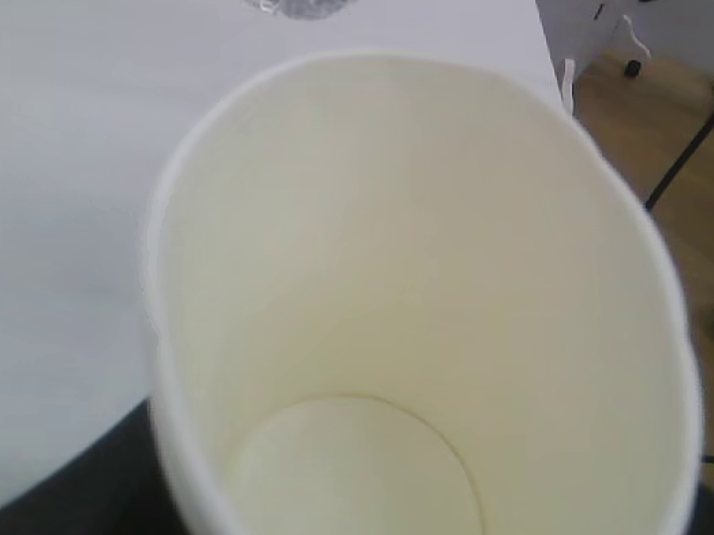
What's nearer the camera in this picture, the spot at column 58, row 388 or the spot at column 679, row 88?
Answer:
the spot at column 58, row 388
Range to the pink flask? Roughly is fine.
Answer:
pink flask not found
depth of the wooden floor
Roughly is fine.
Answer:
64 inches
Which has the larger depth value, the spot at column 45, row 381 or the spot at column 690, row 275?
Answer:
the spot at column 690, row 275
